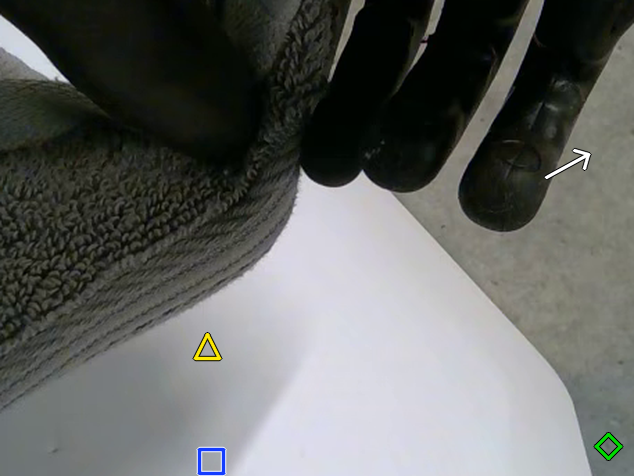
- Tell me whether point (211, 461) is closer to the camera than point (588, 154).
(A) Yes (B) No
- A
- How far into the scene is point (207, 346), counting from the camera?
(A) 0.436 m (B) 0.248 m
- B
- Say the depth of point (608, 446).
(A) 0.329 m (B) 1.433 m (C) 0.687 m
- C
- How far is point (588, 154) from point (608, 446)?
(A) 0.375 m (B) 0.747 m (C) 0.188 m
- A
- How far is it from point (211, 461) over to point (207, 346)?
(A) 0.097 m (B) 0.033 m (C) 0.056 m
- C
